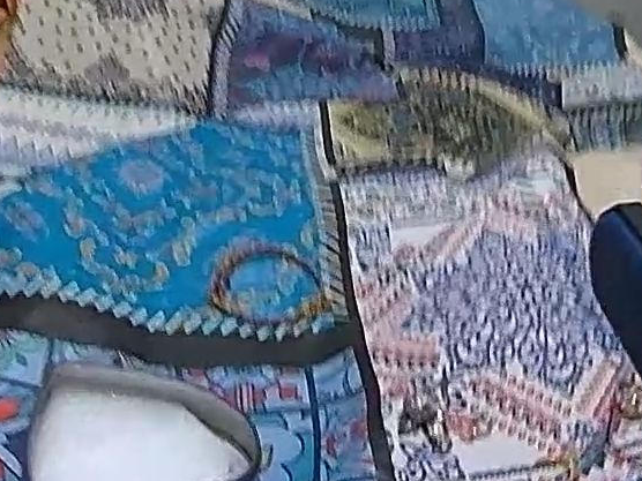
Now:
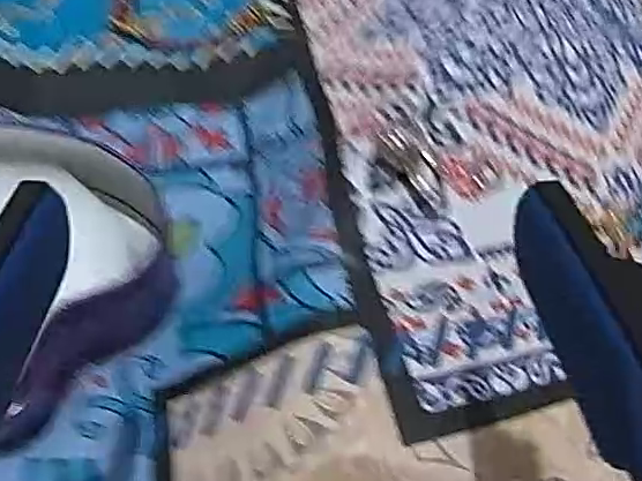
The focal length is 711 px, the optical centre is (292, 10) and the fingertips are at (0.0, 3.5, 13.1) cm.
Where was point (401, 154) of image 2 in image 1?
[421, 411]
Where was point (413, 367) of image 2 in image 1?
out of view
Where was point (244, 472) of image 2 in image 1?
out of view
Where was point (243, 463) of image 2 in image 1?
out of view
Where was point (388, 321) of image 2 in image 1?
out of view
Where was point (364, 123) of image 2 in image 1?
[398, 389]
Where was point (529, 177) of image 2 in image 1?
[511, 426]
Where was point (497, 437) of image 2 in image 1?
out of view
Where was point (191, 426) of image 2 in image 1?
out of view
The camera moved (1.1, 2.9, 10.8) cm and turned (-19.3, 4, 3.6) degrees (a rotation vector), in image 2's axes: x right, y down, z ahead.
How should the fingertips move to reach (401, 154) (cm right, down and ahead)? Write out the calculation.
Same point in image 1: (421, 411)
Lens distortion: too large to triangulate
Depth ≈ 21.3 cm
Right of the camera = (x - centre x) * depth / focal length = (401 - 292) * 21.3 / 711 = 3.3 cm
Down from the camera = (y - centre y) * depth / focal length = (154 - 10) * 21.3 / 711 = 4.3 cm
Offset = (right, down, depth) - fingertips = (3.3, 4.3, 21.3) - (0.0, 3.5, 13.1) = (3.3, 0.8, 8.2) cm
Would closing now pinch that exact spot? no
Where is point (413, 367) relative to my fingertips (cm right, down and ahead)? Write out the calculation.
Same point in image 1: out of view, so can't triangulate
Depth ≈ 15.5 cm
Right of the camera ≈ 3.0 cm
Down from the camera ≈ 8.7 cm
Offset = (right, down, depth) - fingertips = (3.0, 8.7, 15.5) - (0.0, 3.5, 13.1) = (3.0, 5.2, 2.4) cm
Would closing now pinch that exact spot? no
